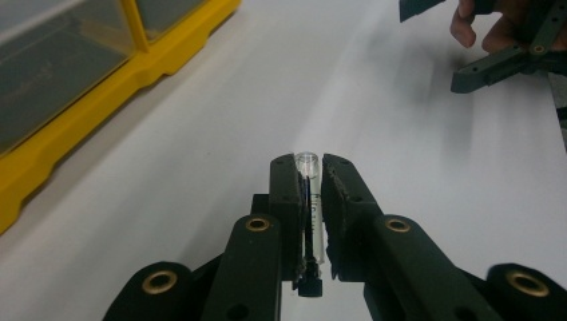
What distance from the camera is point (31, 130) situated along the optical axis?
161 mm

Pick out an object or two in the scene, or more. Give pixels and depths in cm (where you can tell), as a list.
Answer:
- white table [373, 114]: 23.8 cm
- small clear tube [308, 163]

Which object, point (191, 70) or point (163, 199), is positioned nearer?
point (163, 199)

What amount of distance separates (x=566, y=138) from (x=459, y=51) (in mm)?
126

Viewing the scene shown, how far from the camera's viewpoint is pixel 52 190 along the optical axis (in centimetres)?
17.2

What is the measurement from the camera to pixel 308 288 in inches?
3.15

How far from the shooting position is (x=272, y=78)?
249 millimetres

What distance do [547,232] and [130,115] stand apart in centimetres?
30.1

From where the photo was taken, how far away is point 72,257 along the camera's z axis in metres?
0.153

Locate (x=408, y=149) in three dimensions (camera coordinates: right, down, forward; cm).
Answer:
(9.6, -0.9, 22.2)

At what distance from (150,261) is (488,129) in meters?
0.274

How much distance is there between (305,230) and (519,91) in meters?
0.305

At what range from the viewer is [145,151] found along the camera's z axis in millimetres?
194

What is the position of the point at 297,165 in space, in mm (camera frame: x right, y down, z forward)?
(5, 2, 102)

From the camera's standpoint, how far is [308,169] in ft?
0.332

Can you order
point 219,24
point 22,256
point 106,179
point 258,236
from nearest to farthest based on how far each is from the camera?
point 258,236 → point 22,256 → point 106,179 → point 219,24

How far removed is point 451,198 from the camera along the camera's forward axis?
0.658 ft

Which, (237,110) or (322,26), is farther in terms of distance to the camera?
(322,26)
